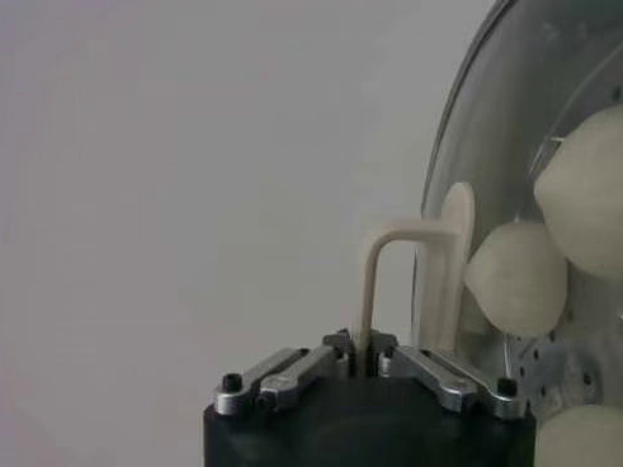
From the camera, how far is the spot at (212, 298) in centimeters? Answer in a sentence.
Answer:
It's 48.6 cm away.
Depth reading at the spot at (86, 269) in centimeters? Tell me briefly.
Answer:
Roughly 48.3 cm.
How far is the spot at (160, 414) from where the picture was taken in centimeters? Tell me briefly.
Answer:
Maybe 51.0 cm.
Compute the depth of the spot at (81, 237) in camera coordinates. [centimeters] Answer in a sentence.
Answer:
The camera is 47.8 cm from the spot at (81, 237).
What's the z-distance of the spot at (152, 83) from the camera in centimeters? Tell me briefly.
Answer:
Looks like 45.5 cm.
Estimate the distance between the camera and the spot at (306, 36). [centimeters] Tell me briefly.
Answer:
44.8 cm, roughly.
is the camera less than 80 cm away from the spot at (85, 33)
Answer:
Yes.
